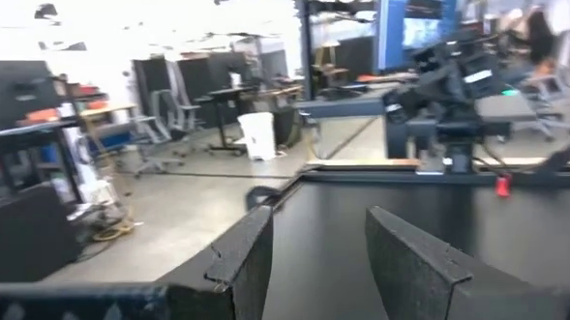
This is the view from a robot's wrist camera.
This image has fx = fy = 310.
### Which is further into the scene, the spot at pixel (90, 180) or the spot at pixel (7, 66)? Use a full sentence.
In this photo, of the spot at pixel (90, 180) and the spot at pixel (7, 66), the more distant one is the spot at pixel (90, 180).

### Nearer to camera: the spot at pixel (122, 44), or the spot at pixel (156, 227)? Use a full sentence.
Of the spot at pixel (122, 44) and the spot at pixel (156, 227), the one in front from the camera's view is the spot at pixel (156, 227).

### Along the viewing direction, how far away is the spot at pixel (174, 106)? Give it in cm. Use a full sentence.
The camera is separated from the spot at pixel (174, 106) by 607 centimetres.

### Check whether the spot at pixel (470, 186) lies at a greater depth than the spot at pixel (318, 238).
yes

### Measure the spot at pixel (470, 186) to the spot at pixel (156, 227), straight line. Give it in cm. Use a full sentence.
The vector from the spot at pixel (470, 186) to the spot at pixel (156, 227) has a length of 311 centimetres.

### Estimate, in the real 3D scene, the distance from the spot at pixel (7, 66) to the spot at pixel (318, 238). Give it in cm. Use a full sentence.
distance from the spot at pixel (7, 66) to the spot at pixel (318, 238) is roughly 366 centimetres

